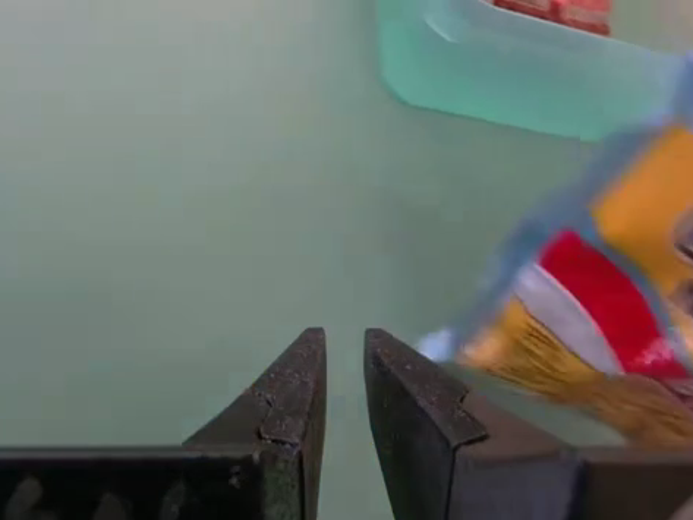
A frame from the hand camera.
### Of the teal bin located at (x=519, y=71) and point (x=158, y=239), which lies nearer to the camera?
I'd say point (x=158, y=239).

### how far between the teal bin located at (x=519, y=71) and point (x=413, y=195)
74 millimetres

### What's the camera depth reading for point (x=179, y=330)?
Maybe 166 millimetres.

### Between point (x=413, y=195) and point (x=246, y=305), what's closest to the camera?
Point (x=246, y=305) is closer.

### I'm trying to figure out if point (x=172, y=116) or point (x=391, y=76) is closer to the camera. Which?
point (x=172, y=116)

### Is the camera more than 100 millimetres away from point (x=333, y=19)?
Yes

### How much is the distance from point (x=158, y=239) to point (x=172, y=116)?
Looks like 56 millimetres.

